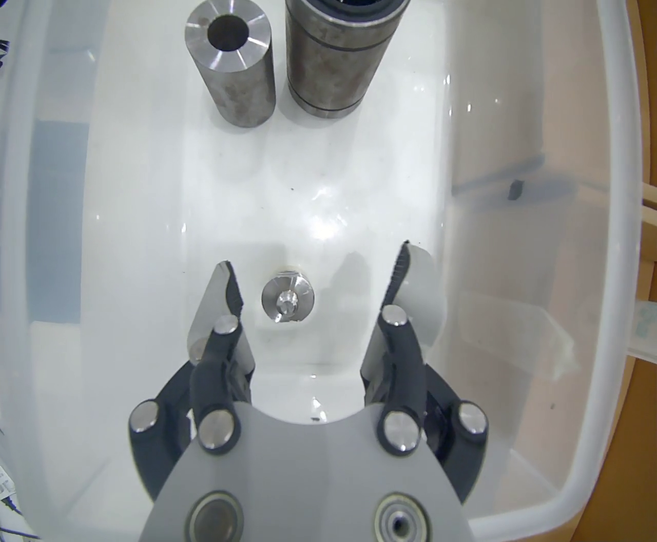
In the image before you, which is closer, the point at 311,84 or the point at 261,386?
the point at 311,84

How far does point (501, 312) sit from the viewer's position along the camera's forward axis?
0.395 ft

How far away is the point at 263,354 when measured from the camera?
0.164 meters

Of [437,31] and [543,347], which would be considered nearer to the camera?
[543,347]

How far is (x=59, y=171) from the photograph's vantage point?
0.143m

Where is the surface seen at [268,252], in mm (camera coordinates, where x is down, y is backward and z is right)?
(-5, -159, -34)

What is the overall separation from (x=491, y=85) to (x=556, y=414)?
6.52 inches

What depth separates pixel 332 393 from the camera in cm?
17.2

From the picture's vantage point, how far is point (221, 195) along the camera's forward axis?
0.154 metres

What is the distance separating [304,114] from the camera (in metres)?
0.156

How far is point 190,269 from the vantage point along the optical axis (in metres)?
0.155

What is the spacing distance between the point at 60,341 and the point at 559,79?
1.006 ft

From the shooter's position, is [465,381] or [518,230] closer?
[518,230]

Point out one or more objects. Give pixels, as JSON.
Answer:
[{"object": "clear plastic bin", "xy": [622, 153]}]

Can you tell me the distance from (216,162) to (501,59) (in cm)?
17.3

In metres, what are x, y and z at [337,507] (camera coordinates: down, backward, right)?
(0.049, -0.046, 0.004)

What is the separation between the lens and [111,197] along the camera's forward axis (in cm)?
14.7

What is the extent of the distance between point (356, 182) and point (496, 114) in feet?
0.281
